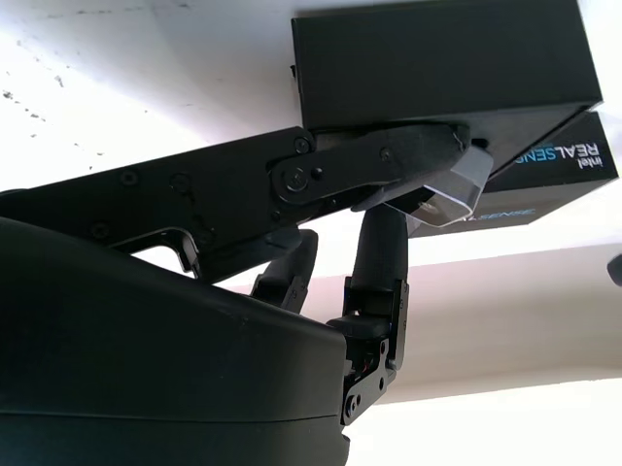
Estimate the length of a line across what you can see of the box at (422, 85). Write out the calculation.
Actual size ~ 8.3 cm
Opposite edges: (299, 85), (599, 85)
Size in pixels = 599 - 299 = 300 px
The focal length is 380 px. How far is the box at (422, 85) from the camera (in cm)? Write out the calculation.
Distance from the camera = focal length * actual size / size in pixels = 380 * 8.3 / 300 = 10.5 cm
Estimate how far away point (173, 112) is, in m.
0.160
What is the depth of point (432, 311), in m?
1.089
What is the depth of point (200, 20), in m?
0.117
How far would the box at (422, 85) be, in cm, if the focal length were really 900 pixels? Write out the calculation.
Distance from the camera = focal length * actual size / size in pixels = 900 * 8.3 / 300 = 24.9 cm
